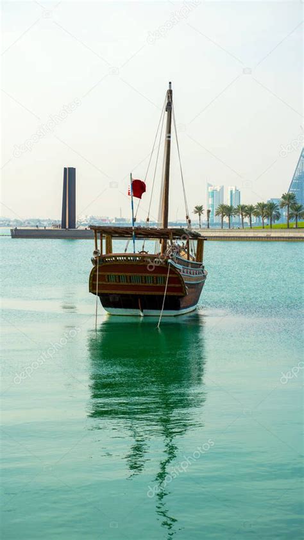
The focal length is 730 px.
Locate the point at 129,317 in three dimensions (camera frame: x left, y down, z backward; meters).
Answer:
(1.05, 2.17, -33.56)

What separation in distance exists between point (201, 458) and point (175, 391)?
19.0 feet

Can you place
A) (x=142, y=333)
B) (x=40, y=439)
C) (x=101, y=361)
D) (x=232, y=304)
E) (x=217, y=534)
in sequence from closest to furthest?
(x=217, y=534), (x=40, y=439), (x=101, y=361), (x=142, y=333), (x=232, y=304)

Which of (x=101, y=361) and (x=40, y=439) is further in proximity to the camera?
(x=101, y=361)

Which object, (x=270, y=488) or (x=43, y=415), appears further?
(x=43, y=415)

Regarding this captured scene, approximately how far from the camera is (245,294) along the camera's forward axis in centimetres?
5047

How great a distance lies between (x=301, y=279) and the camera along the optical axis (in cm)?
6538

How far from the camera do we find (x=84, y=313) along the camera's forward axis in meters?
36.9

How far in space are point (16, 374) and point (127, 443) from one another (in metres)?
7.77

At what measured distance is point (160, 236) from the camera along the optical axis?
33.3 metres

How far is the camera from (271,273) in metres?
74.8

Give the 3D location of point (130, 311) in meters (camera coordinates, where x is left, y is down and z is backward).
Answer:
(0.99, 1.90, -33.38)

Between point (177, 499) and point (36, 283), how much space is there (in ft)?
155

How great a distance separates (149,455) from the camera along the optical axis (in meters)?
13.3

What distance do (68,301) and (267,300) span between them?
12.4 meters

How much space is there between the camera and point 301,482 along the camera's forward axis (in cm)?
1214

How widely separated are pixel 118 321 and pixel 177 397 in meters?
15.1

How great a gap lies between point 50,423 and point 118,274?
54.5 ft

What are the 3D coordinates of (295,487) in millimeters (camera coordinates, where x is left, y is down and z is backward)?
(-2359, 3567, -11922)

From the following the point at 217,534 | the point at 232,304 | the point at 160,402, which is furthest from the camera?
the point at 232,304

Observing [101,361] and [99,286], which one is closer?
[101,361]

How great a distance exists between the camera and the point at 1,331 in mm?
29844

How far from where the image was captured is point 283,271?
7875cm
